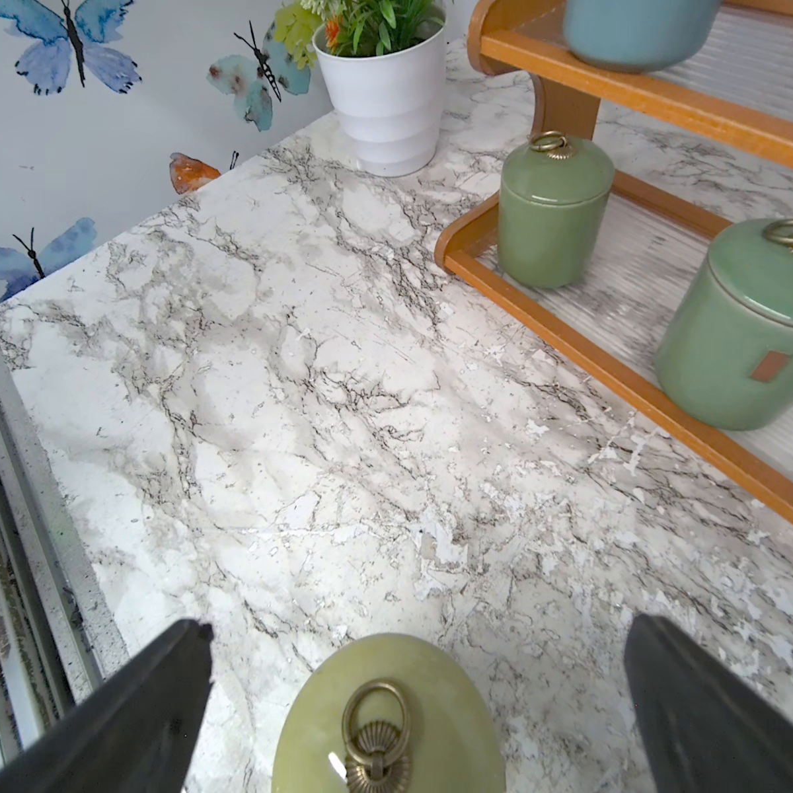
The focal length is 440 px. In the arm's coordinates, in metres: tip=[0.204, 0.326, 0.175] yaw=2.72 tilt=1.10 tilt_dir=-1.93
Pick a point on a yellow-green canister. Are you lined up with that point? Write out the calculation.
Yellow-green canister: at (387, 721)
Going straight down, the gripper lands at: (433, 685)
Error right in the picture ~ -0.015 m
Error up in the picture ~ -0.010 m
Picture right, in the arm's axes = (cos(yaw), sin(yaw)) = (cos(2.72), sin(2.72)) = (-0.912, 0.409)
Picture up, in the arm's axes = (-sin(yaw), cos(yaw)) = (-0.409, -0.912)
Move = error right * picture right + error up * picture up = -0.015 * (-0.912, 0.409) + (-0.010) * (-0.409, -0.912) = (0.018, 0.003) m
New position = tip + move = (0.204, 0.326) + (0.018, 0.003) = (0.222, 0.329) m
Length of the move = sqrt(0.018**2 + 0.003**2) = 0.018 m
Lined up (within 0.02 m)? 0.018 < 0.02, so yes
